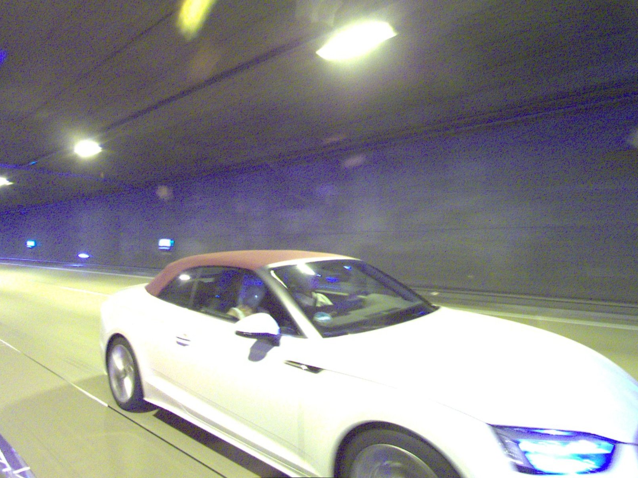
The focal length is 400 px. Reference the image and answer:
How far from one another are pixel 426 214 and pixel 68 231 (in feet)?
84.3

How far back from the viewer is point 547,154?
30.0 feet

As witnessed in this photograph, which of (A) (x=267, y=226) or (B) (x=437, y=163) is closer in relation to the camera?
(B) (x=437, y=163)

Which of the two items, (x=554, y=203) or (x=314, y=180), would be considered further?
(x=314, y=180)

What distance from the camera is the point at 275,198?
14538mm

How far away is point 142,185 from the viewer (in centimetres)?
2032

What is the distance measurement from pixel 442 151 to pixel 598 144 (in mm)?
3373

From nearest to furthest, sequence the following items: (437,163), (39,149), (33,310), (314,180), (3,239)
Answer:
(33,310) < (437,163) < (314,180) < (39,149) < (3,239)

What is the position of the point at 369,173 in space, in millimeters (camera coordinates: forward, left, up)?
(12087, -1503, 1933)

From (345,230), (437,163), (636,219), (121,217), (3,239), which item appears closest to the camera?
(636,219)

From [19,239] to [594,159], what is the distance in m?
39.7

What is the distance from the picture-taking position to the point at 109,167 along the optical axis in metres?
17.2

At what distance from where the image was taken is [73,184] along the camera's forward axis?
21.8 metres

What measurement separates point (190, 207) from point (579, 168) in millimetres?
14708

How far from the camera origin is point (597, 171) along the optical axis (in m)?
8.49

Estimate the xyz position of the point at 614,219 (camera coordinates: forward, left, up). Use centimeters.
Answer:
(833, -601, 38)

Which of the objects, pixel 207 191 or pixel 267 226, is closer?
pixel 267 226

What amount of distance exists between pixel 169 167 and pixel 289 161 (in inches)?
247

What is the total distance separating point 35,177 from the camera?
65.2ft

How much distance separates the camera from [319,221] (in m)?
13.2

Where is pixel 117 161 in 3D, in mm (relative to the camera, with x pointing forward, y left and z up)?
(16114, 8298, 3118)

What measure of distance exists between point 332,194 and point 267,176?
3.21 meters

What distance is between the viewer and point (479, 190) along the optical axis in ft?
33.0
